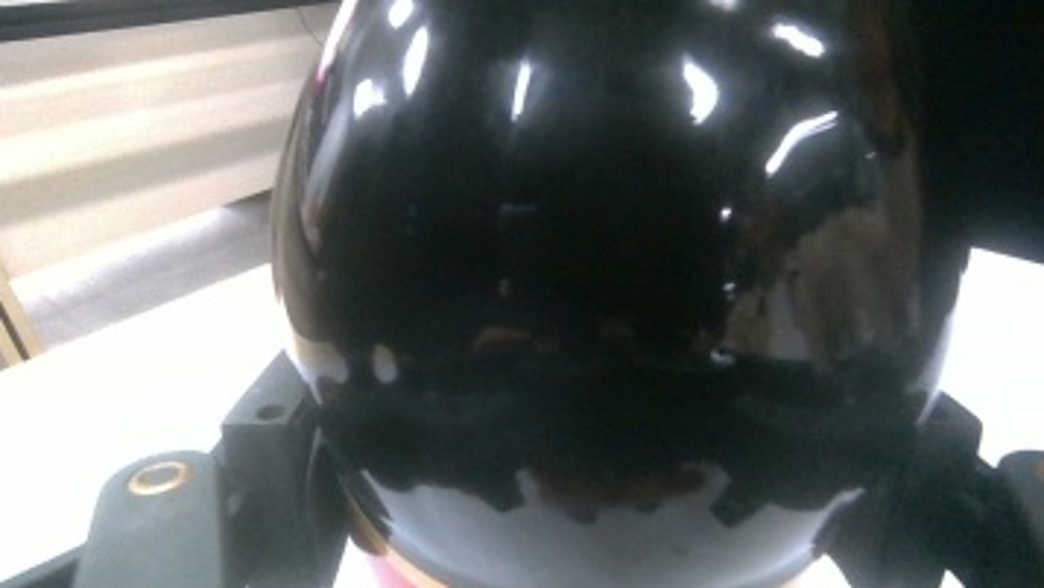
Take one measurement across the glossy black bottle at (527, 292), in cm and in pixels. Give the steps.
Physical size ≈ 6.2 cm
Endpoints: (282, 292), (954, 292)
Size in the image = 954 - 282 = 672 px
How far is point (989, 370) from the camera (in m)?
0.299
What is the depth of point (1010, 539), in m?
0.061
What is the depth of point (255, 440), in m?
0.074
